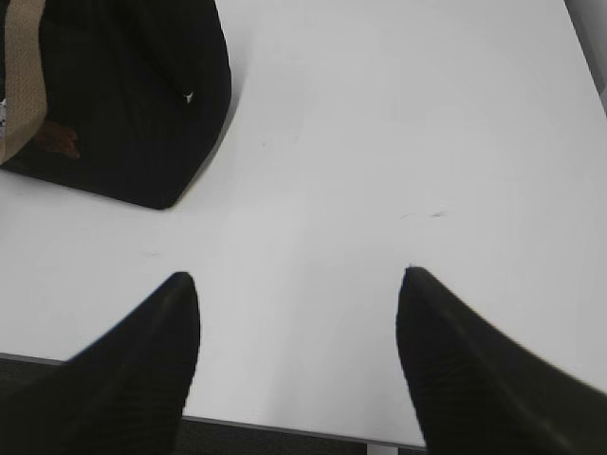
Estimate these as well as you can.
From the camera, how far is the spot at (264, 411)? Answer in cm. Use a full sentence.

The spot at (264, 411) sits 31.2 centimeters from the camera.

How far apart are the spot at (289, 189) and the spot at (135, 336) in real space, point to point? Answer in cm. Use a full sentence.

The direct distance between the spot at (289, 189) and the spot at (135, 336) works out to 32.2 centimeters.

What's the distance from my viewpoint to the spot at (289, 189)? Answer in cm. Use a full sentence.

By my estimate, the spot at (289, 189) is 40.5 centimeters from the camera.

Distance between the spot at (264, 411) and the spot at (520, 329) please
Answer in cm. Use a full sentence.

The distance separating the spot at (264, 411) and the spot at (520, 329) is roughly 19.2 centimeters.

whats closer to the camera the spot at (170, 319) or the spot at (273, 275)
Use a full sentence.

Of the spot at (170, 319) and the spot at (273, 275), the lower depth value goes to the spot at (170, 319).

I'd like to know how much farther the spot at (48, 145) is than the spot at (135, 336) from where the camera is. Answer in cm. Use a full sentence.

The additional distance from the camera to the spot at (48, 145), beyond the spot at (135, 336), is 26.5 centimeters.

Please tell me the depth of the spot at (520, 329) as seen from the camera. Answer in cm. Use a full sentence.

From the viewpoint of this photo, the spot at (520, 329) is 34.2 centimeters away.

